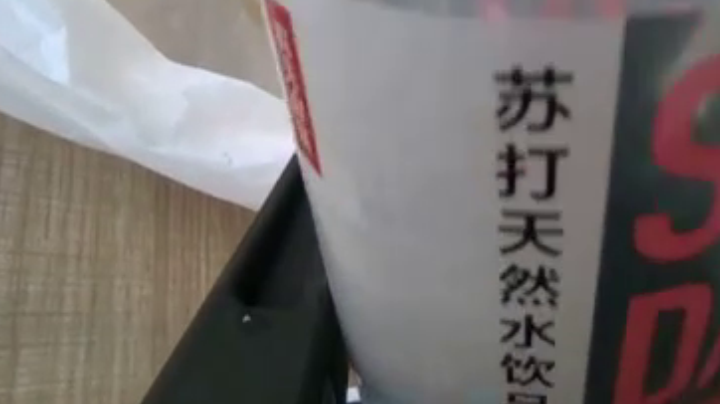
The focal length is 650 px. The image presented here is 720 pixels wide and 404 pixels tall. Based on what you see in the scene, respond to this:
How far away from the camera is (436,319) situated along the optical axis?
0.071 metres

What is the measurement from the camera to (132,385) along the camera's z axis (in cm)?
19.7

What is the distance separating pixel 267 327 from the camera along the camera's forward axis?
0.082 m

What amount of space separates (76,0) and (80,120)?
2.3 cm

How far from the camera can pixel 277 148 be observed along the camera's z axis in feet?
0.528

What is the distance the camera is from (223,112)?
0.155 m

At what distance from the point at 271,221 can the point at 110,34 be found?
0.218 ft

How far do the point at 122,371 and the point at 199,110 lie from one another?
0.085 metres

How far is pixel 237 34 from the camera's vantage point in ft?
0.840

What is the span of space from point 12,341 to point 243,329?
120 millimetres

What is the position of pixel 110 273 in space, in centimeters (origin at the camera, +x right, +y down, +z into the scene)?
(-6.9, 2.0, 19.9)

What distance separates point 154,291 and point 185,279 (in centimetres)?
1.1

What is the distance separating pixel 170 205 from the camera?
21.9 centimetres

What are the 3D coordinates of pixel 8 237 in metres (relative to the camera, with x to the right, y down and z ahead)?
(-0.088, 0.008, 0.182)

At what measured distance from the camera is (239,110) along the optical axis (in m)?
0.159

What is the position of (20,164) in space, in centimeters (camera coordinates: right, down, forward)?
(-8.9, -1.1, 18.8)

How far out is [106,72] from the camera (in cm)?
13.4
